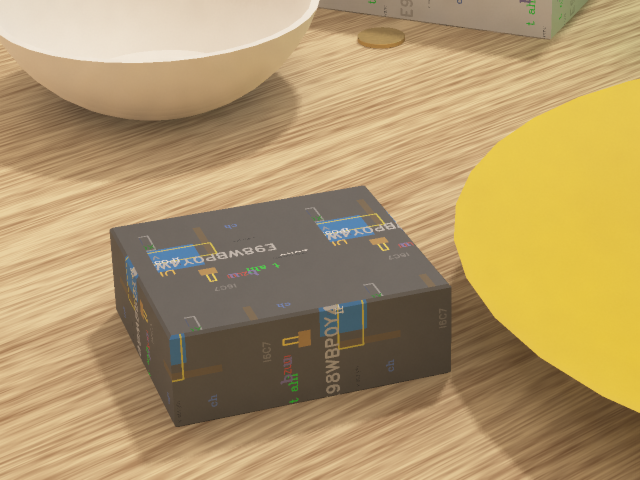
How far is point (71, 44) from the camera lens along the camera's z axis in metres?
0.725

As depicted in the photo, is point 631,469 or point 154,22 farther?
point 154,22

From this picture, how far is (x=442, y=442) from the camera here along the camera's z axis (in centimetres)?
49.2

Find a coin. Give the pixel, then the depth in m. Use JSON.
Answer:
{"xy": [381, 37], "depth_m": 0.749}

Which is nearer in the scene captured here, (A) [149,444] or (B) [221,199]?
(A) [149,444]

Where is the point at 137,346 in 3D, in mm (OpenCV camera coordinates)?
(-52, 30, 534)

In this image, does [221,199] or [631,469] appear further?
[221,199]

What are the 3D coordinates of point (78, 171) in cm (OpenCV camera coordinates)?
(-8.3, -2.4, 64.8)

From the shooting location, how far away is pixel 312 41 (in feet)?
2.470

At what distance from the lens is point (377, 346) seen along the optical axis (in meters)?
0.510

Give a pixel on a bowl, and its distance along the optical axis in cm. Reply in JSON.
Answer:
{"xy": [152, 39], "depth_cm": 73.9}

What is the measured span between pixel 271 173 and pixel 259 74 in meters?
0.045

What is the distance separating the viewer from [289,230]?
0.541 meters

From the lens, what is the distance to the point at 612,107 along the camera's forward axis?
63.0 cm

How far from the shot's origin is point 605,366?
48.9 centimetres

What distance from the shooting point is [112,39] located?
0.736 meters

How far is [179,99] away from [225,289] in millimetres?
163
